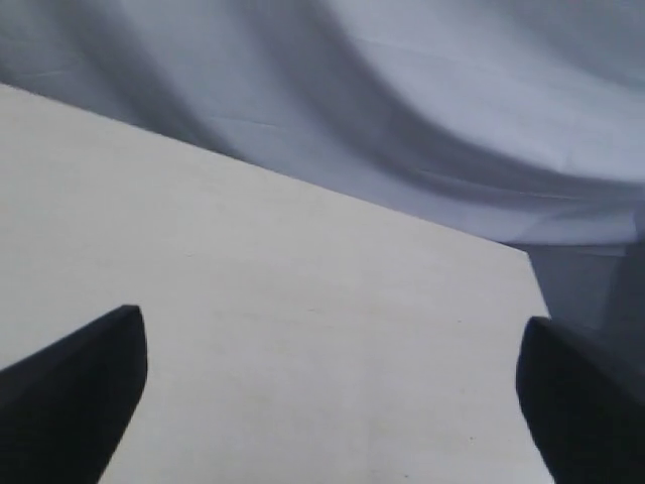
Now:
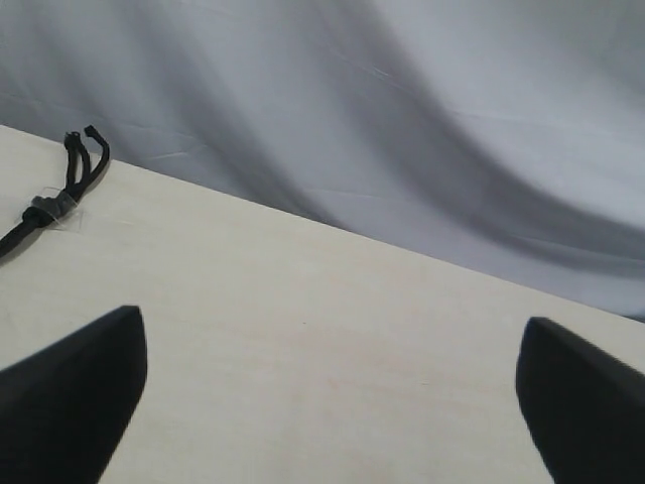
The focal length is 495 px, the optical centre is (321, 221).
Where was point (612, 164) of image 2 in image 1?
[500, 101]
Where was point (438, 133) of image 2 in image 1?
[341, 63]
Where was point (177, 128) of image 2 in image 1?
[55, 42]
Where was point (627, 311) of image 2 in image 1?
[504, 237]
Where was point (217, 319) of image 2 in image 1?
[99, 248]
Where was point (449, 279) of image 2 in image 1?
[345, 208]
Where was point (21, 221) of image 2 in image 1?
out of view
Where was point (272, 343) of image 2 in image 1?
[162, 272]
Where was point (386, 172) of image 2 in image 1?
[289, 102]
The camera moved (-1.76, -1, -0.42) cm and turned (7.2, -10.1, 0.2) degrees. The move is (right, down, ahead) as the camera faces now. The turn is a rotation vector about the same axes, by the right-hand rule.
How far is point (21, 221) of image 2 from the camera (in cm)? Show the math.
Match in image 1: out of view, so can't triangulate
Depth ≈ 49.3 cm
